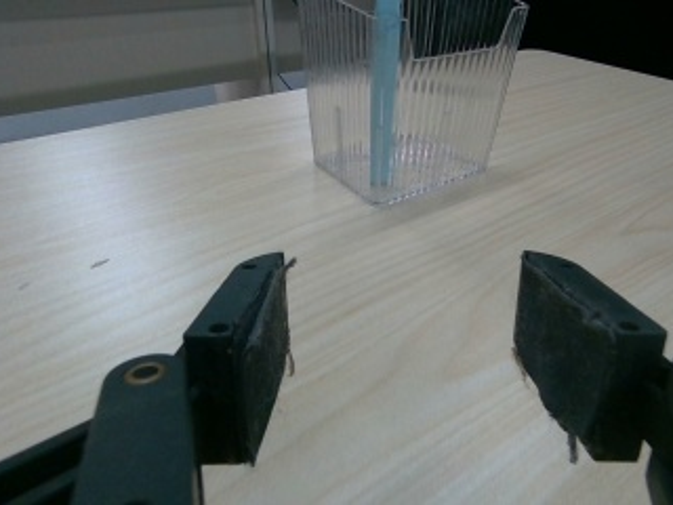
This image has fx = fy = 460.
Q1. Depth to point (388, 272), please. (in cm)
A1. 21.8

Q2. Less than 200 cm from the camera: is that where point (238, 47) is? Answer yes or no.
A2. Yes

Q3. Does point (505, 76) or point (51, 95) sit farther from the camera?
A3. point (51, 95)

Q4. Distance of point (615, 346) relative to point (505, 76) in cm?
A4. 24.2

Q5. Assess if point (205, 127) is at a larger distance from the camera than point (615, 346). Answer yes or no.
A5. Yes

Q6. How much distance separates the camera from point (634, 360) in cm?
A6. 6.6

Q7. Let me check the distance from point (205, 127) to point (388, 272). (in cm)
A7. 23.1

